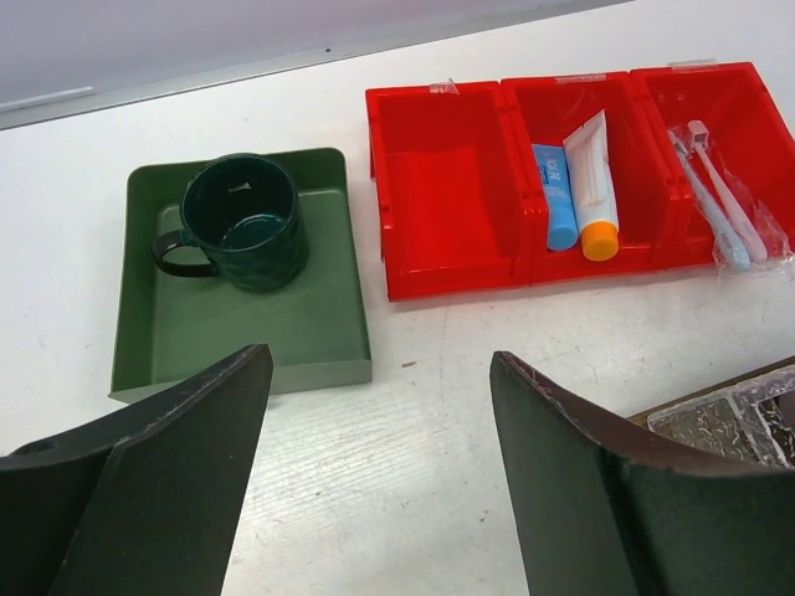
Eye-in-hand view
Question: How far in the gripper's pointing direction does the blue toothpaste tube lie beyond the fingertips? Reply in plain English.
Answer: Counting only the direction the gripper points, the blue toothpaste tube is ahead of the jaw tips by 318mm.

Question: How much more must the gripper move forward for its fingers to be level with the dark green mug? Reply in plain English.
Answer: In the gripper's forward direction, the gap from the tips to the dark green mug measures 251mm.

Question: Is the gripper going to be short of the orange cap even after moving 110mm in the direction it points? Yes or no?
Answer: Yes.

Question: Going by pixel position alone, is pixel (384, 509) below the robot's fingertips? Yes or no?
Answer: Yes.

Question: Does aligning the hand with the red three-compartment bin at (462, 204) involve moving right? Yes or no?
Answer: Yes.

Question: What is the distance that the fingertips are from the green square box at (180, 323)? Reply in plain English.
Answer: Measured at the fingertips, my distance to the green square box is 320mm.

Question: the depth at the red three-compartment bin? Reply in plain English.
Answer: Looking through the camera, the red three-compartment bin is about 462mm away.

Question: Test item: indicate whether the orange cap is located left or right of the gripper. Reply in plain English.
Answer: For alignment with the orange cap, the direction of travel is right.

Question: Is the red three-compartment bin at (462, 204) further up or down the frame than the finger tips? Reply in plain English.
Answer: The red three-compartment bin at (462, 204) is further up in the frame.

